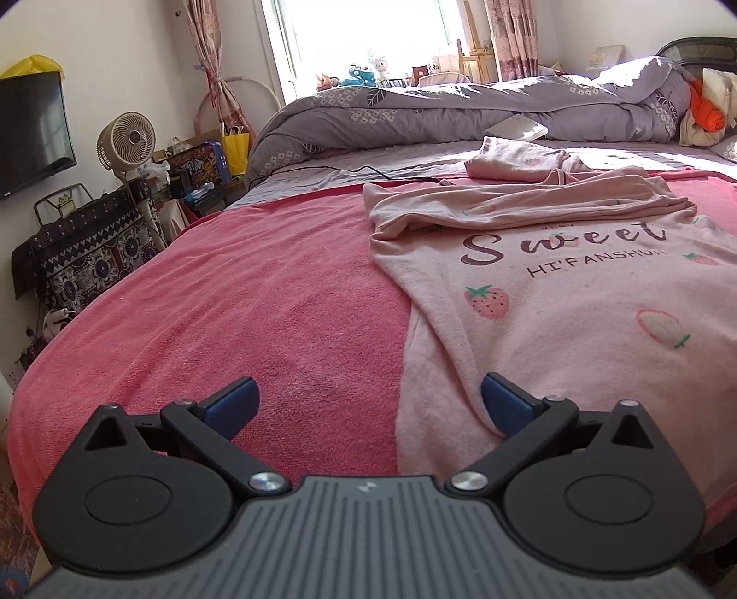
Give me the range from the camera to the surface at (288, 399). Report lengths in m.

0.159 m

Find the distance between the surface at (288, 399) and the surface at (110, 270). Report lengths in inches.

56.5 in

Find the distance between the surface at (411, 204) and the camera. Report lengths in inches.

14.2 in

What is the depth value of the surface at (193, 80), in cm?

201.2 cm

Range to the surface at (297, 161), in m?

1.058 m

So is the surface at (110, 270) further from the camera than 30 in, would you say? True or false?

true

